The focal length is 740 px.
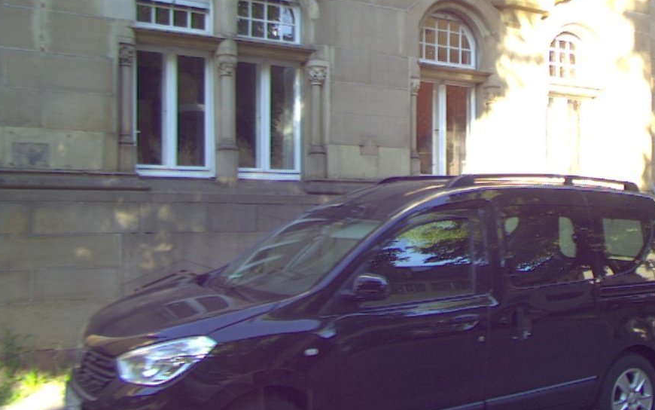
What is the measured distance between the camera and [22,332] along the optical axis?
640 cm

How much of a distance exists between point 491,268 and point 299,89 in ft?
12.8

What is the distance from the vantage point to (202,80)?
7.53 metres

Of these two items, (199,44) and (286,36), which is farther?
(286,36)

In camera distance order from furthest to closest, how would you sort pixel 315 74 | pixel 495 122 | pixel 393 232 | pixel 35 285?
pixel 495 122
pixel 315 74
pixel 35 285
pixel 393 232

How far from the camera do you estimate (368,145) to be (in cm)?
807

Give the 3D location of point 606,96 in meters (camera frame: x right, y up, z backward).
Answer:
(3.78, 1.42, -9.83)

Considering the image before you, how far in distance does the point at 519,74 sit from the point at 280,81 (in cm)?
305

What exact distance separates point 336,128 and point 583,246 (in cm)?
347

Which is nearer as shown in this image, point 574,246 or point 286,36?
point 574,246

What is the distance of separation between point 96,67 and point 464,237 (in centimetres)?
389

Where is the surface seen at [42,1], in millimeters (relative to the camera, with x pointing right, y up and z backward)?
(-2480, 1708, -6639)

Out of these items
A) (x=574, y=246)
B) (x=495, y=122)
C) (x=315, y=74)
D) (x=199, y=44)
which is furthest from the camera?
(x=495, y=122)

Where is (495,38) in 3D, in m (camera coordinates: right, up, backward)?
(2.09, 1.98, -9.06)

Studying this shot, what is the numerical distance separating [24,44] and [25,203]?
51.8 inches

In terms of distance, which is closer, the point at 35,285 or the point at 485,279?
the point at 485,279

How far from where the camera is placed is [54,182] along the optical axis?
6.52 metres

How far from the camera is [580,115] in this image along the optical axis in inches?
397

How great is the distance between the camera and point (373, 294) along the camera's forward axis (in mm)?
4070

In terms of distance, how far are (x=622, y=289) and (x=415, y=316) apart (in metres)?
1.81

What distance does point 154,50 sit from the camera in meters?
7.38

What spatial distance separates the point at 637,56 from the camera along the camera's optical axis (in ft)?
33.2

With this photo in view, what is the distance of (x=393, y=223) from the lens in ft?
14.5
